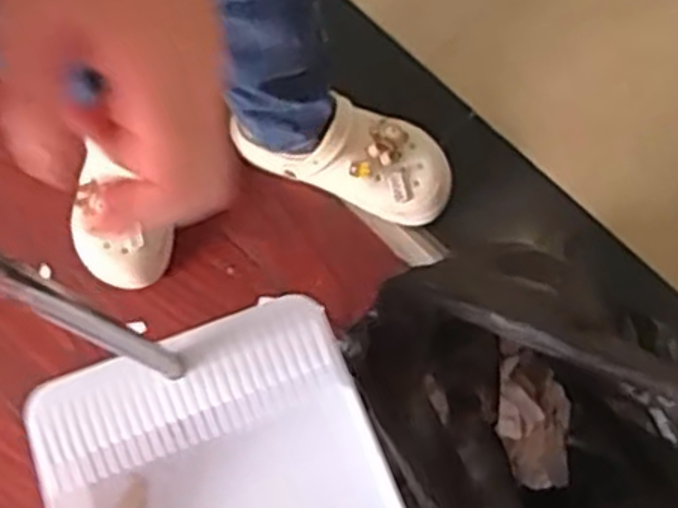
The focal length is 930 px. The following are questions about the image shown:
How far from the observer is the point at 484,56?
117.4cm

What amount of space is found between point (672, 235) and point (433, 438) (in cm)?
40.7

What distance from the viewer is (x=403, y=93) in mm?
1116

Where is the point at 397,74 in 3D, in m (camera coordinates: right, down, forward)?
(0.071, -0.208, 1.117)

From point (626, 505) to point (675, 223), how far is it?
35.1 centimetres

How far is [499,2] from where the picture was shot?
120.5 cm

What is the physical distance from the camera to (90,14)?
1.031 feet

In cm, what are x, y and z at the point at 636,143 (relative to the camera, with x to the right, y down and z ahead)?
(34.9, -12.7, 108.8)

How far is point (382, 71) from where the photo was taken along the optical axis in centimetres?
112.0

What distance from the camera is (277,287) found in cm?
103.1

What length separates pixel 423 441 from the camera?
796 millimetres

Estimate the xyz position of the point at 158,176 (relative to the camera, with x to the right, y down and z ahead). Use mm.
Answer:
(-61, -26, 328)

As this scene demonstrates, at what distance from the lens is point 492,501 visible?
826mm

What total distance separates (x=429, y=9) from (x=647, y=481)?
0.667 meters

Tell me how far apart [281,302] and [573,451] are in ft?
1.164

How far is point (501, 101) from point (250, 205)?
33.3 centimetres

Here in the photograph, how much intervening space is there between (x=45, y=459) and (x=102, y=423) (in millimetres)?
48

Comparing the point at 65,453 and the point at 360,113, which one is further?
the point at 360,113

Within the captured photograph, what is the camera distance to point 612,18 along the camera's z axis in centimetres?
115.6
